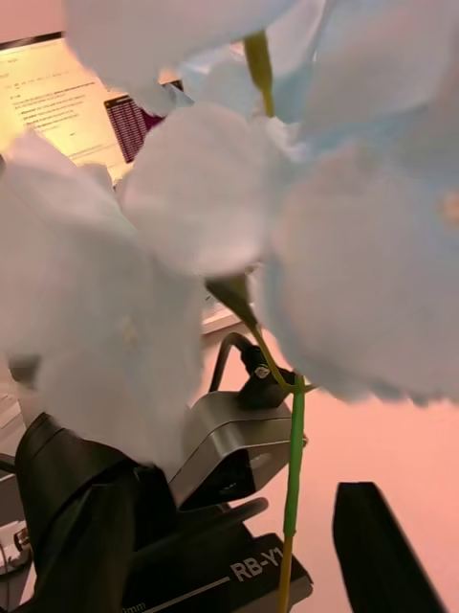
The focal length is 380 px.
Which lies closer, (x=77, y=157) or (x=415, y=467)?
(x=415, y=467)

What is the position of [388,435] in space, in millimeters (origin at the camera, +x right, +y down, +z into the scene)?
(181, 141, 413)

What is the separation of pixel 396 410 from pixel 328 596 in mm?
208

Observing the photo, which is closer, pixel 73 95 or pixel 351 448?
pixel 351 448

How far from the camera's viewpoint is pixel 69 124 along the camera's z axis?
161.9cm

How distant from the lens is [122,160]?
5.854 feet

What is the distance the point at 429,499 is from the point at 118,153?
1815 mm

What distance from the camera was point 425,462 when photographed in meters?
0.377

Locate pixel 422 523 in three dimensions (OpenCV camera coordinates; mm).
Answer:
(177, 194, 334)

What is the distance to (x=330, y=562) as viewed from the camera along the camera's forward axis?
329 mm

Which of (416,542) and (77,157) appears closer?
(416,542)

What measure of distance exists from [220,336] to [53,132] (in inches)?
56.58

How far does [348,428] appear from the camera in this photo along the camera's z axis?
0.434 meters

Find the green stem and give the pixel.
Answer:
(293, 469)

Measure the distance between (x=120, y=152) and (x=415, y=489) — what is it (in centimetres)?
180.6

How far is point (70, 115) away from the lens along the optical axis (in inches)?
65.47

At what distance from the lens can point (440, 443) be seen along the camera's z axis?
0.388 meters

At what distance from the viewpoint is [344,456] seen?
408 millimetres
